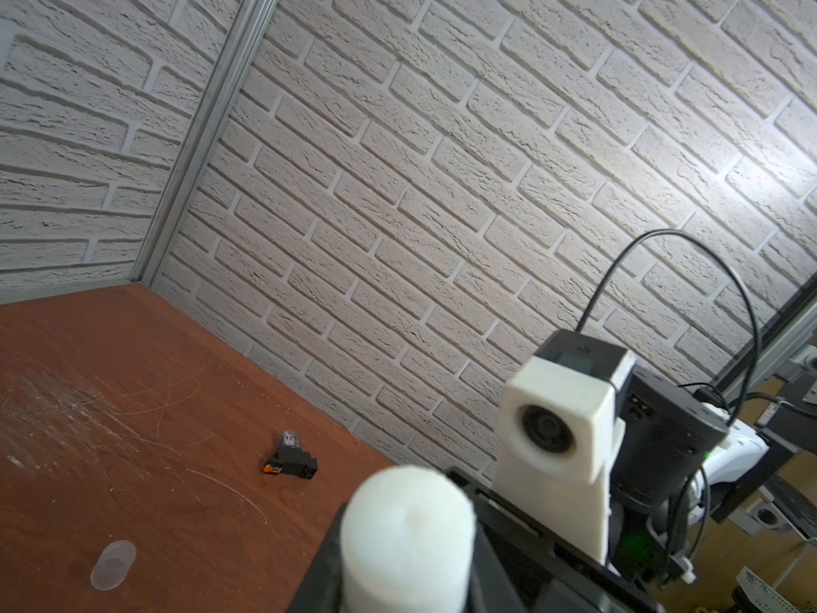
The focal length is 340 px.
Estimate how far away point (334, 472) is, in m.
0.56
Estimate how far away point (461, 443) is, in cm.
72.3
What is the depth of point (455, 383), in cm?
69.1
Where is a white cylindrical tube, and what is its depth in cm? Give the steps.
Pixel: (408, 522)
Edges: (340, 539), (474, 539)
Span in the image = 474 − 340 = 134 px
Actual span ≈ 2.6 cm
Distance = focal length × actual span ÷ span in the image = 340 × 2.6 ÷ 134 = 6.6 cm
